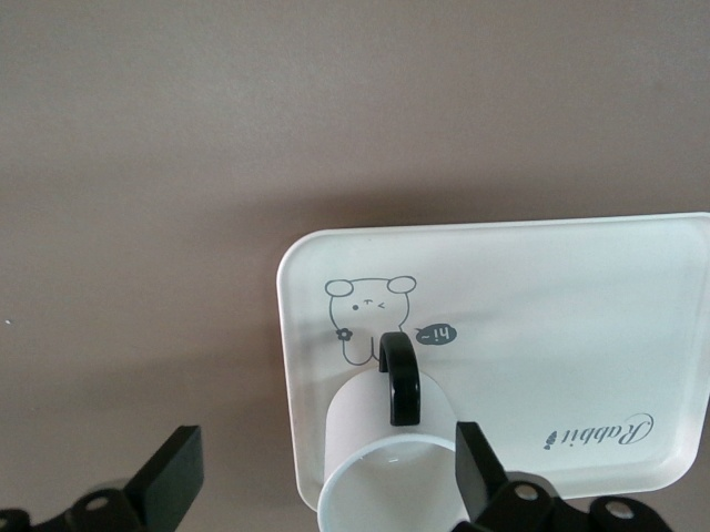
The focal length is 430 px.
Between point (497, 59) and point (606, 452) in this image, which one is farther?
point (606, 452)

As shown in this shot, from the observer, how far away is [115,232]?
0.262m

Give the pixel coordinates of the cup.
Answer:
(383, 466)

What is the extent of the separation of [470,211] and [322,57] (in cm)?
12.8

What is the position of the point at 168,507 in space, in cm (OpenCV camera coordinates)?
(-5.5, 6.8, 12.3)

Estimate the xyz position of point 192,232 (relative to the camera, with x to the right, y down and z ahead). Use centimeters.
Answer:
(-10.3, -2.4, 26.6)

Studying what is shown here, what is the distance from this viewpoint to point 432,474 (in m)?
0.288

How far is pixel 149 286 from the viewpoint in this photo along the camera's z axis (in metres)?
0.273

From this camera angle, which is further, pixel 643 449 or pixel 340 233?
pixel 643 449

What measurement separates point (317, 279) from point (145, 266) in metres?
0.108

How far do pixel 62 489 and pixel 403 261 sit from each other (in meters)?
0.295

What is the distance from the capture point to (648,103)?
263 mm

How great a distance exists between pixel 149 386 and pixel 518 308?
25.8 centimetres

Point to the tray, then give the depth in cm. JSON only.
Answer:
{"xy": [577, 299], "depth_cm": 29.5}

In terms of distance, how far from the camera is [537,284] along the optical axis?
29.0 cm

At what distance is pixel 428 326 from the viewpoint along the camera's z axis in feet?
0.960

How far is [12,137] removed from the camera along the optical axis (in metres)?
0.244

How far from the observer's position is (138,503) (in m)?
0.110
